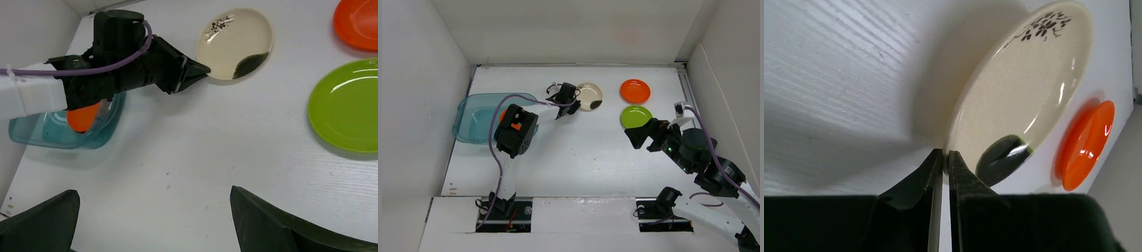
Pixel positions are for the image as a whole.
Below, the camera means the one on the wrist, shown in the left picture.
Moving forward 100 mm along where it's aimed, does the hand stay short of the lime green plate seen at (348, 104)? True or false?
true
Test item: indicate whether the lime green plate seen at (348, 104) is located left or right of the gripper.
right
